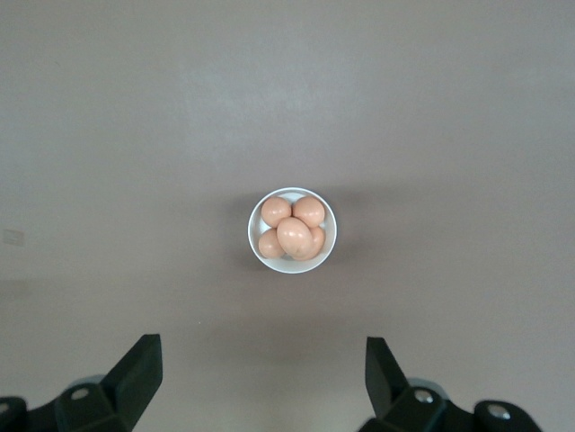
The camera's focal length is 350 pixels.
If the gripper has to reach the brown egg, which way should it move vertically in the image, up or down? Up
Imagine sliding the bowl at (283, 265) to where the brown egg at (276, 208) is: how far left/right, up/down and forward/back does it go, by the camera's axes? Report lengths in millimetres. Left 10 millimeters / up 77 millimeters / back 28 millimeters
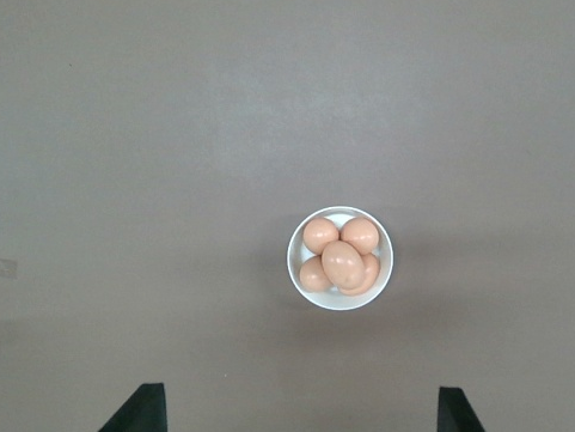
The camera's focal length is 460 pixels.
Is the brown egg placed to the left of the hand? No
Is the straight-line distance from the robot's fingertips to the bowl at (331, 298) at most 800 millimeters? Yes
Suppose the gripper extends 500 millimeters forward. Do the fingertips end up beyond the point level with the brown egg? Yes
